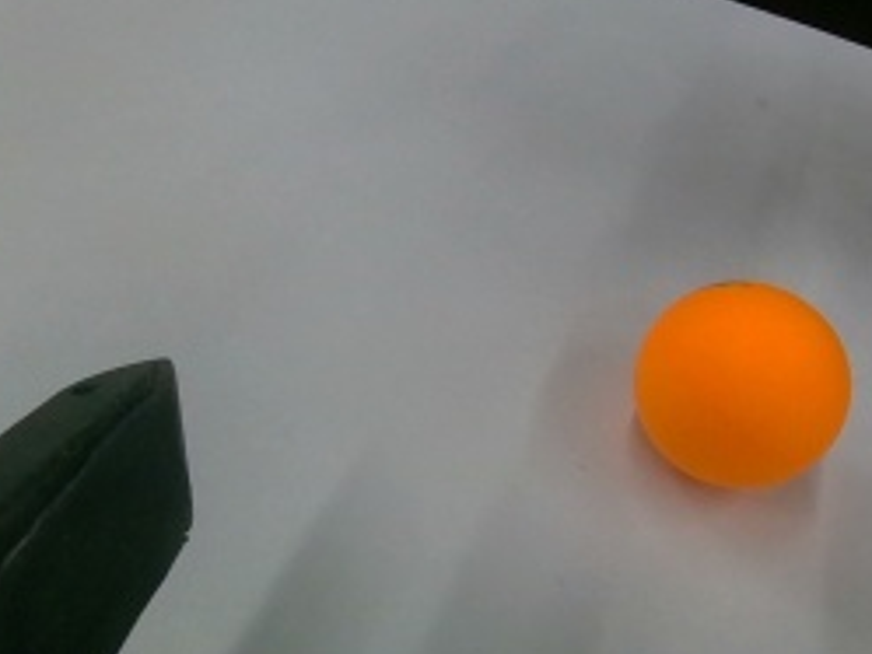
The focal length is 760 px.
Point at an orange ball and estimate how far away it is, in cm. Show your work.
Position in the image: (740, 365)
Edges: (635, 386), (849, 386)
Size in the image = 849 - 635 = 214 px
Real size ~ 3.8 cm
Distance from the camera = focal length * real size / size in the image = 760 * 3.8 / 214 = 13.5 cm
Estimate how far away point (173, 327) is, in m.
0.164
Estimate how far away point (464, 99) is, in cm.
24.5
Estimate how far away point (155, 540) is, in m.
0.082
